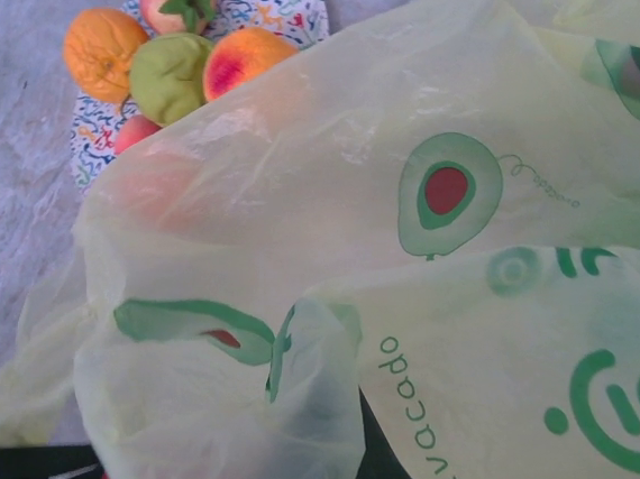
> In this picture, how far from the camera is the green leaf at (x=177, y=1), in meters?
0.307 meters.
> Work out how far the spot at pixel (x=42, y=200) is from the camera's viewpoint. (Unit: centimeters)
41.4 centimeters.
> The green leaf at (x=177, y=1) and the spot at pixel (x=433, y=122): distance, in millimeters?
220 millimeters.
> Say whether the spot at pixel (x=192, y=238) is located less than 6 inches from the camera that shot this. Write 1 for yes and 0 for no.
0
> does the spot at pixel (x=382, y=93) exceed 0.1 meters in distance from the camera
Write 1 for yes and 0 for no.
1
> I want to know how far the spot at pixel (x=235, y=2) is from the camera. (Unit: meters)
0.338 meters.
